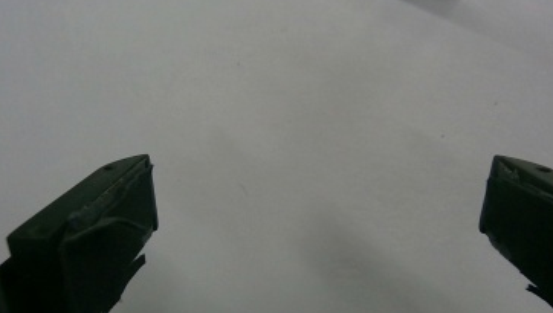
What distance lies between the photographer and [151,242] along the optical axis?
0.504 ft

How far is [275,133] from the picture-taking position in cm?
17.4

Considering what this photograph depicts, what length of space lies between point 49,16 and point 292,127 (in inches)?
7.47

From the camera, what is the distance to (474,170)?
0.158 metres

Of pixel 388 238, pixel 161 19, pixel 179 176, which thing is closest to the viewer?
pixel 388 238

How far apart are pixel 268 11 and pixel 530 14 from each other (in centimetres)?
16.4

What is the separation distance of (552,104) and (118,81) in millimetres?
243

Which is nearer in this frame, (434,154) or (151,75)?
(434,154)

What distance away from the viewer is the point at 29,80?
0.203 meters

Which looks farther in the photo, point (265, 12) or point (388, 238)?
point (265, 12)

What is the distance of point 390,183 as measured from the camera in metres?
0.158

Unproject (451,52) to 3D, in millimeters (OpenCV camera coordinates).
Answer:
(103, -61, 190)

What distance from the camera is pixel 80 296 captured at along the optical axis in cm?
6.1

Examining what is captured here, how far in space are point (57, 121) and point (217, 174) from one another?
101mm

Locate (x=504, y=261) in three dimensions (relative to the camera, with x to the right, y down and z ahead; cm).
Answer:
(9.8, 4.5, 14.0)

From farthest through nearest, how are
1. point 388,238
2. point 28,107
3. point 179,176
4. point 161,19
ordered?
point 161,19 → point 28,107 → point 179,176 → point 388,238

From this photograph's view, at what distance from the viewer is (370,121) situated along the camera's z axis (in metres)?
0.174

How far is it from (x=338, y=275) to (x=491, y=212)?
74 mm

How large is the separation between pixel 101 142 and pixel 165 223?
6.2 cm

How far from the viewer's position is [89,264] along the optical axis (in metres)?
0.063

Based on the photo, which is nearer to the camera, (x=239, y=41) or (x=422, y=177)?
(x=422, y=177)

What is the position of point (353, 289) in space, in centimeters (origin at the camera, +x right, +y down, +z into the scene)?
(3.3, 5.6, 13.9)

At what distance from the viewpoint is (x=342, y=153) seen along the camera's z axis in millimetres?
167
